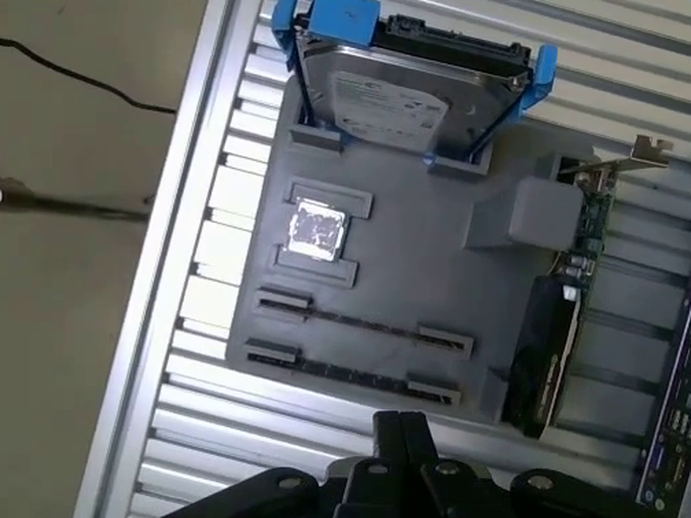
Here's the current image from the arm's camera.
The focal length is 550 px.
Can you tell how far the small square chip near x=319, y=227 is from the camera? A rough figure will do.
0.36 m
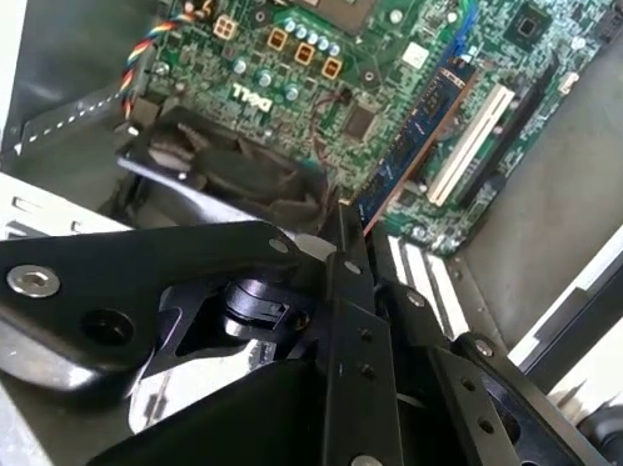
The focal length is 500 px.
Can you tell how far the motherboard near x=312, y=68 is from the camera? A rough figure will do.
0.32 m
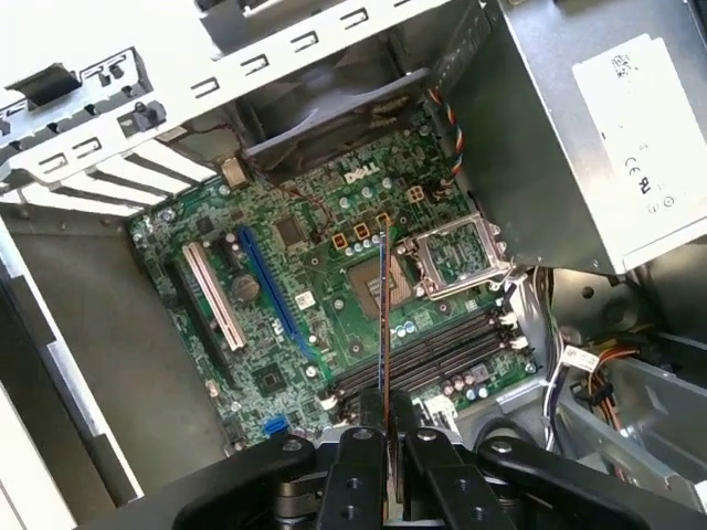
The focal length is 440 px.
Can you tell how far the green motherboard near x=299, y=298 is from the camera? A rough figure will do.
0.34 m
